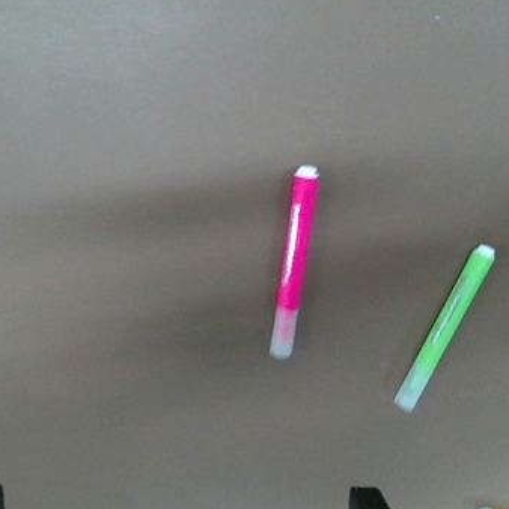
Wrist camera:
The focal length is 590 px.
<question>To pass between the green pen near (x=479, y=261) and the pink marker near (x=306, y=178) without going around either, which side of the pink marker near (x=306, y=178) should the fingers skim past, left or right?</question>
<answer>Right</answer>
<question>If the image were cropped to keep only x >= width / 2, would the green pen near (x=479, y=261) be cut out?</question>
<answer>No</answer>
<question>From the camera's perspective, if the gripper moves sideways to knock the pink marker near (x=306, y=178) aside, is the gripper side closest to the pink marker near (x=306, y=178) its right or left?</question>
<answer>Right</answer>
